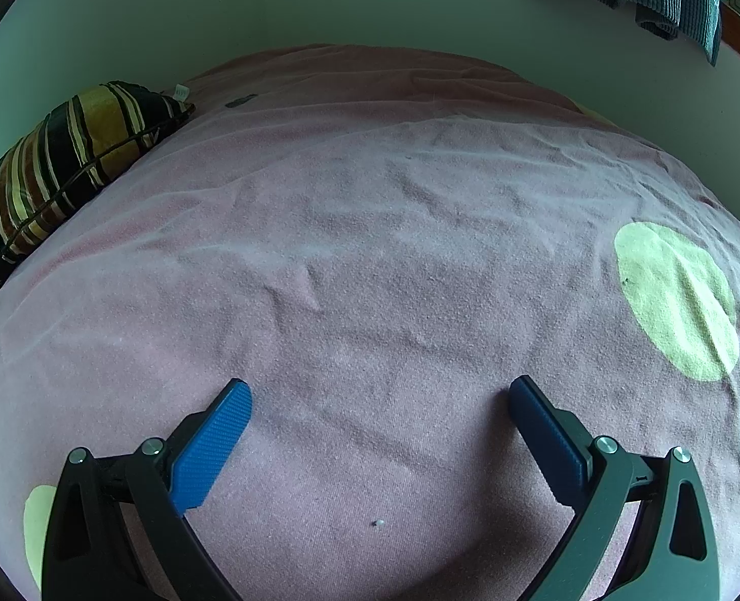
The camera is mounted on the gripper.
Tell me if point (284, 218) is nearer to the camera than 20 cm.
yes

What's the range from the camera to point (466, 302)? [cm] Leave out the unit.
10.2

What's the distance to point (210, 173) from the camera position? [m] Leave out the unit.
0.157

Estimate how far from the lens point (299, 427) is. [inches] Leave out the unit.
3.3

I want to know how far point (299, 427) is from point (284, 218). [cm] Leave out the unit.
8.6

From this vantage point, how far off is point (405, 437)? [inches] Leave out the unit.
3.2

